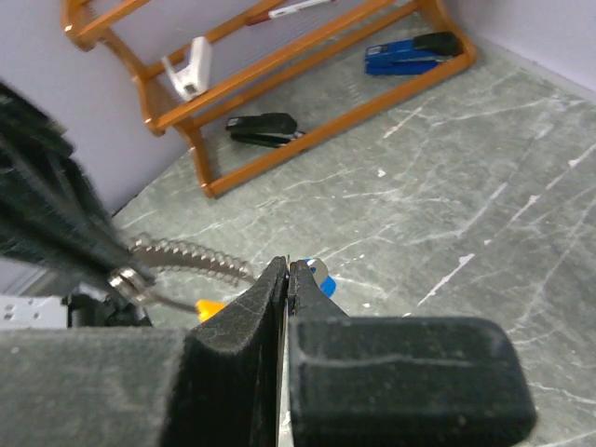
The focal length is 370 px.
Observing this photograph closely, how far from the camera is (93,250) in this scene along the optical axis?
0.156 m

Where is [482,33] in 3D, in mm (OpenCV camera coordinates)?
(298, -313, 608)

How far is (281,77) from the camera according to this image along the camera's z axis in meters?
0.701

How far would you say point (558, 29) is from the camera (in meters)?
0.490

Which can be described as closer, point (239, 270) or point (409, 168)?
point (239, 270)

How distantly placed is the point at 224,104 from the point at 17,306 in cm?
47.4

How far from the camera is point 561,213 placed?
1.516 feet

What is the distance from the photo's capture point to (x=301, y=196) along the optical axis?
59.9cm

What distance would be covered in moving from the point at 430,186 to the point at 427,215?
4.6 centimetres

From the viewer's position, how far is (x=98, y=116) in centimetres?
62.8

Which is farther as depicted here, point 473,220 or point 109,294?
point 473,220

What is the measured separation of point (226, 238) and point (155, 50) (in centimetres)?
32.7

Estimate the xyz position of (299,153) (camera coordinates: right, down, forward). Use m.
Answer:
(-0.010, -0.117, 0.636)

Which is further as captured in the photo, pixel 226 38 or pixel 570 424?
pixel 226 38

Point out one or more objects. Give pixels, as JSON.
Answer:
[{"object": "blue tag", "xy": [319, 277]}]

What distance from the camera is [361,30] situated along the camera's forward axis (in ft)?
2.258

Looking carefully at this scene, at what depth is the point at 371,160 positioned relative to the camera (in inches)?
22.95

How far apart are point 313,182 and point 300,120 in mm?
136
